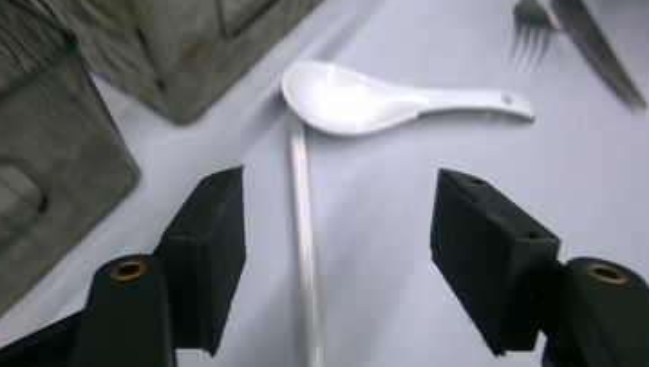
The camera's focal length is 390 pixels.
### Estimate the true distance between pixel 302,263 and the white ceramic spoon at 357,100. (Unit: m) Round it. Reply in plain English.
Straight-line distance, pixel 302,263 to the white ceramic spoon at 357,100: 0.09 m.

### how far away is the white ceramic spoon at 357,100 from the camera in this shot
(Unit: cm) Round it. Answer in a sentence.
From the lens, the white ceramic spoon at 357,100 is about 20 cm away.

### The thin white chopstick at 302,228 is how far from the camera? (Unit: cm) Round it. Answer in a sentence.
The thin white chopstick at 302,228 has a depth from the camera of 17 cm.

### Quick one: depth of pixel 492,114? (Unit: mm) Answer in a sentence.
Pixel 492,114 is at a depth of 214 mm.

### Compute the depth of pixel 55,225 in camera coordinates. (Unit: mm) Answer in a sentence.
Pixel 55,225 lies at roughly 140 mm from the camera.

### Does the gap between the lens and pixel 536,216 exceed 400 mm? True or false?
False.

